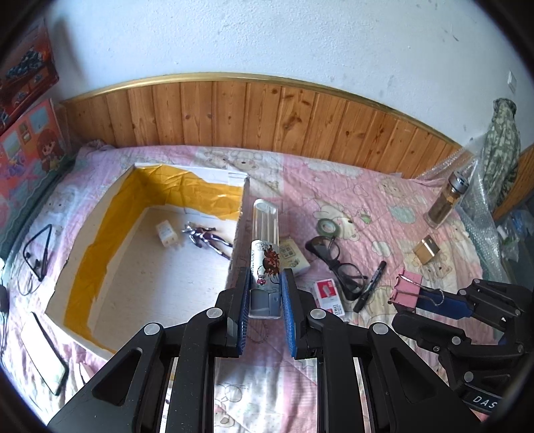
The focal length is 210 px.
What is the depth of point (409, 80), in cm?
38.4
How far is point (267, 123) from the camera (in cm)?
53.5
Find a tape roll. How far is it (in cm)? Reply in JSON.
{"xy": [327, 227], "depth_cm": 42.4}
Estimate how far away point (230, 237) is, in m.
0.376
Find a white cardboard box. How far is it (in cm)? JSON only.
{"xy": [236, 231], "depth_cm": 23.9}
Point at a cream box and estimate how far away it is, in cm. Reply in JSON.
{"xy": [292, 255], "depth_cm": 34.3}
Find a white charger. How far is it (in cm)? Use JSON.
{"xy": [167, 233], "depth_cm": 34.3}
